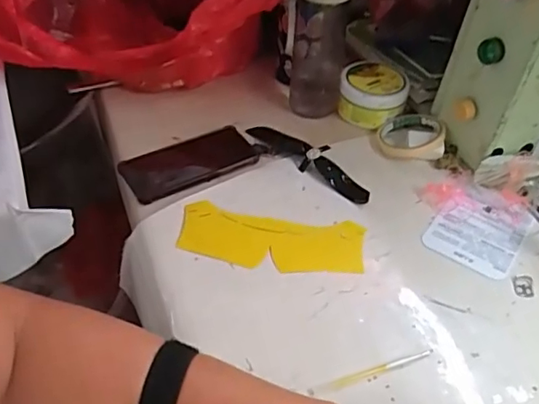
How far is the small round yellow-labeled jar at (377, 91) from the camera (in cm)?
85.8
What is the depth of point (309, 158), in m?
0.729
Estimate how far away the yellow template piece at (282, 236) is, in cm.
64.7
